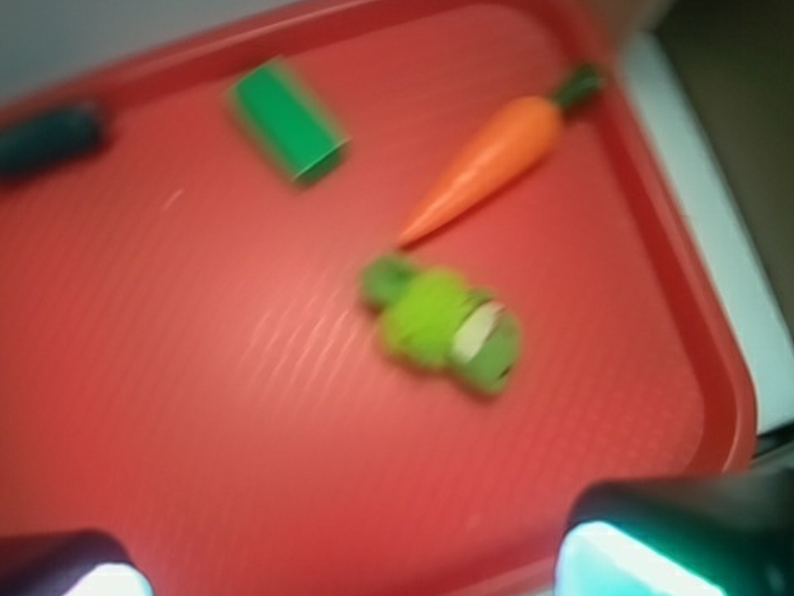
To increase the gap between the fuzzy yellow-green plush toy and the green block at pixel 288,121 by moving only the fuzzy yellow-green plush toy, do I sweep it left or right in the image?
right

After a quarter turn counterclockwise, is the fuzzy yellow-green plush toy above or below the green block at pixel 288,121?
above

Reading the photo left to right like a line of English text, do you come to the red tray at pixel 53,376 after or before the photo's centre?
before

